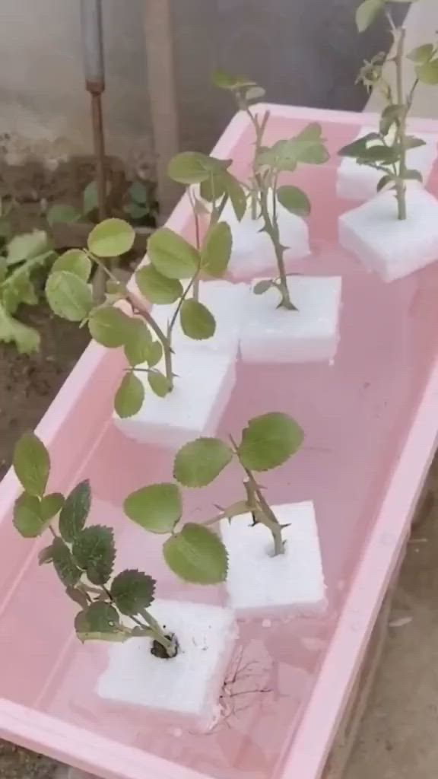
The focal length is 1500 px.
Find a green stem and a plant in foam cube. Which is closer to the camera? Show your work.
Green stem: at (401, 124), depth ≈ 91.2 cm
Plant in foam cube: at (125, 599), depth ≈ 72.5 cm
Depths: 72.5 < 91.2
Closer: plant in foam cube
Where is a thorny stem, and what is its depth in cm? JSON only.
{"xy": [149, 320], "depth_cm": 81.0}
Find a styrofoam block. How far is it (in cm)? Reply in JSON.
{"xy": [179, 672], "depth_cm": 77.2}
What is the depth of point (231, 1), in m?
1.193
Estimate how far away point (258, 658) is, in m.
0.811
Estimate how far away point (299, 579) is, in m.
0.811
